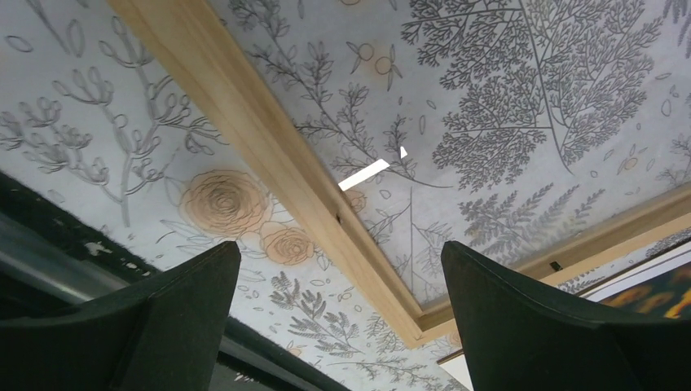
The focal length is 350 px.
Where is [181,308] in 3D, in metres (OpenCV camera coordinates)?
(-0.045, 0.030, 0.095)

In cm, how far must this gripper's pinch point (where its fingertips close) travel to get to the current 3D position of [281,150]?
4.6

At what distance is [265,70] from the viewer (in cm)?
13.1

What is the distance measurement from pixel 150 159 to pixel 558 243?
0.237 metres

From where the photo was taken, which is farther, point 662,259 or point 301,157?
point 662,259

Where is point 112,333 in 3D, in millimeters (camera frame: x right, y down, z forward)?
(-46, 26, 67)

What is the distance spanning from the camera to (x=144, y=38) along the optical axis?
0.350 ft

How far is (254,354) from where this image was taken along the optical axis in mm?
239

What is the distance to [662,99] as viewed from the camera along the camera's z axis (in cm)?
17.1

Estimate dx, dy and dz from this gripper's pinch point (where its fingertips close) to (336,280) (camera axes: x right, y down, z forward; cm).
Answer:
(-0.4, 3.0, 5.9)

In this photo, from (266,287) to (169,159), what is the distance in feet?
0.302

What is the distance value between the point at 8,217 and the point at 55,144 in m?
0.045

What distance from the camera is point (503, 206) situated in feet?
0.641

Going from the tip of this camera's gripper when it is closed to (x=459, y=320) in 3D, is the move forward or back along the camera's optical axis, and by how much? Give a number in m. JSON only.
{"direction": "back", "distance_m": 0.023}

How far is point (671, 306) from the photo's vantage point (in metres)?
0.303

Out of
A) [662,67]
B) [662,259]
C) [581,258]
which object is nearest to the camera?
[662,67]

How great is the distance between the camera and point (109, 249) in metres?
0.167

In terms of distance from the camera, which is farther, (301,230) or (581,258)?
(581,258)

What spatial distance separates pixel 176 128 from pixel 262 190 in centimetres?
4.4

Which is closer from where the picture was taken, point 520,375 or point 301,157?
point 520,375

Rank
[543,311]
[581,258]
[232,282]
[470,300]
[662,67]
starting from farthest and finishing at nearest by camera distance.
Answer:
1. [581,258]
2. [662,67]
3. [232,282]
4. [470,300]
5. [543,311]

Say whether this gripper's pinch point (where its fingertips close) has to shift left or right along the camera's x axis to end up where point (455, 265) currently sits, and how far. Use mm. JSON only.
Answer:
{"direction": "right", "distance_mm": 43}

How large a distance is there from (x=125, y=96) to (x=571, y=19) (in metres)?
0.176

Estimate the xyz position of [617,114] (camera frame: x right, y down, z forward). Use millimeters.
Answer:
(134, -42, 171)

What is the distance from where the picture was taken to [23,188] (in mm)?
142

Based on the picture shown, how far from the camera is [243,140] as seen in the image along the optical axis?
0.132m
